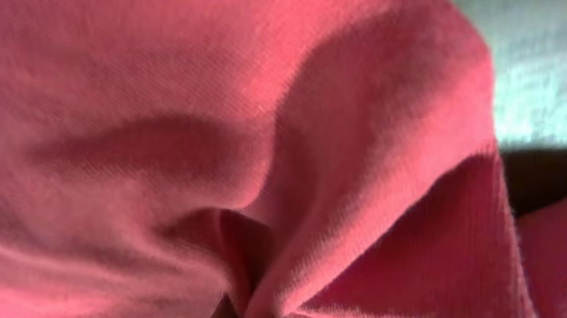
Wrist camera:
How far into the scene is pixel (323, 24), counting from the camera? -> 7.1 cm
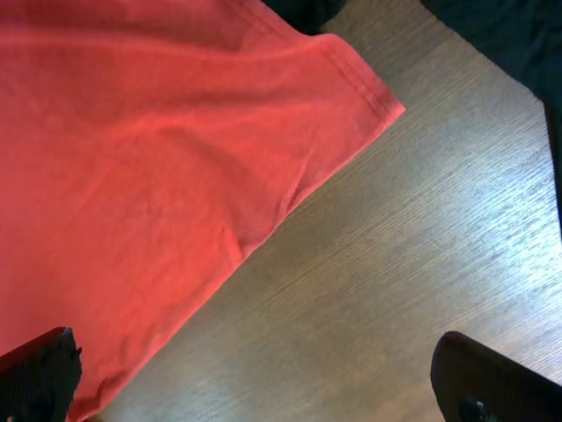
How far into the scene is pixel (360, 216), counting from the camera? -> 28.9 cm
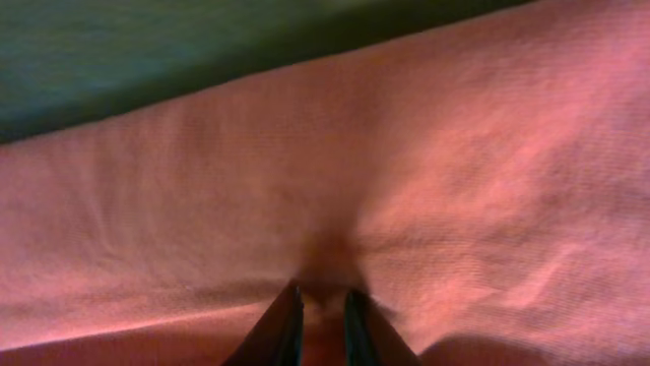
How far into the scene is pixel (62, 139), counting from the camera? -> 8.6 cm
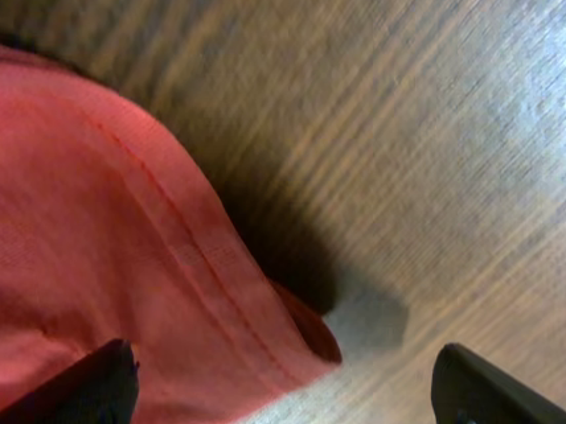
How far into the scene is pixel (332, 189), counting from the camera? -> 8.8 cm
